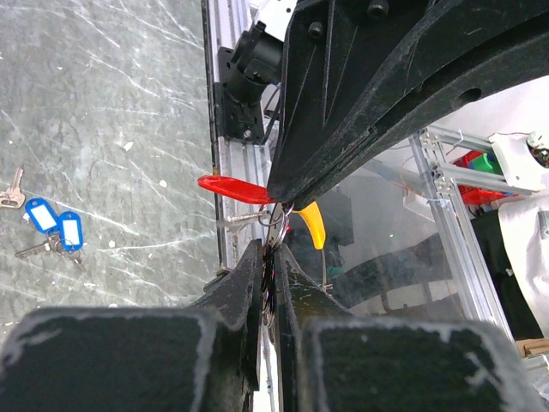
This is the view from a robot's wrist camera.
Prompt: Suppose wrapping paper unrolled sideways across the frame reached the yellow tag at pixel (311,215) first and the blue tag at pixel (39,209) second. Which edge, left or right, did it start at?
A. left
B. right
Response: B

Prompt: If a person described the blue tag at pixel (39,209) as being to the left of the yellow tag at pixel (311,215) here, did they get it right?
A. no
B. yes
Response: B

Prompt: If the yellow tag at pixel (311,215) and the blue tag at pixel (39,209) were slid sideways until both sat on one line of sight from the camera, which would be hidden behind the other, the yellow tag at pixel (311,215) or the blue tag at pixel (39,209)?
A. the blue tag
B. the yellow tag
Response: A

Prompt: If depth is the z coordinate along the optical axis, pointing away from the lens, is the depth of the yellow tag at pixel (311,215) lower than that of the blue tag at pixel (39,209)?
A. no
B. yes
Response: B

